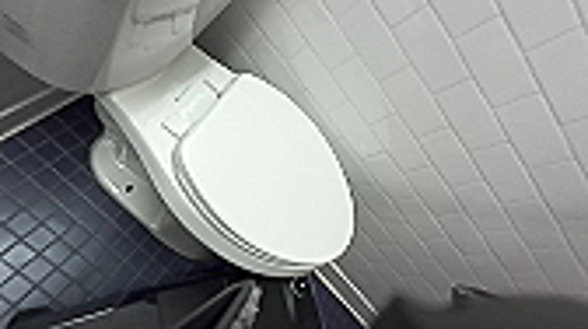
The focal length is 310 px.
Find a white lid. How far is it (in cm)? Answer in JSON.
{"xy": [257, 159], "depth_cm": 62.2}
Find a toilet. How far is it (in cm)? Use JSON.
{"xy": [215, 162], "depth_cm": 55.8}
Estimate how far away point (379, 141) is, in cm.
74.0
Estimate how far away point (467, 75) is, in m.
0.561
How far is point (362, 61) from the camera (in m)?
0.633
